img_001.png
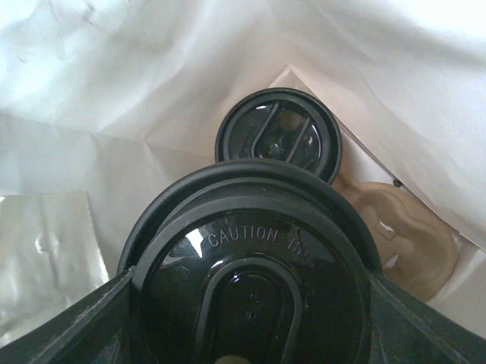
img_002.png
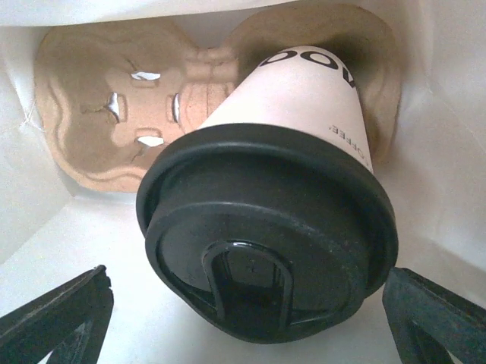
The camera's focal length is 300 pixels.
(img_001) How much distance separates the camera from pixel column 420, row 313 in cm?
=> Estimated at 6.3 cm.
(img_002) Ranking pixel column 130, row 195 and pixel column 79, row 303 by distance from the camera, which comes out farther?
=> Pixel column 130, row 195, it's more distant.
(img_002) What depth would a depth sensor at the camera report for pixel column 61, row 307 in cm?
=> About 7.0 cm.
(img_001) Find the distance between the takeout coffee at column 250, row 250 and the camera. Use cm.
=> I'd say 8.1 cm.
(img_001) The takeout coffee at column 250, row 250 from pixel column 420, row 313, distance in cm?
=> 4.1 cm
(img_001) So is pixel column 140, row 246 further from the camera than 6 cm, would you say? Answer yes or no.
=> Yes
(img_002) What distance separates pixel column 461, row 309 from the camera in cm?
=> Pixel column 461, row 309 sits about 6.5 cm away.
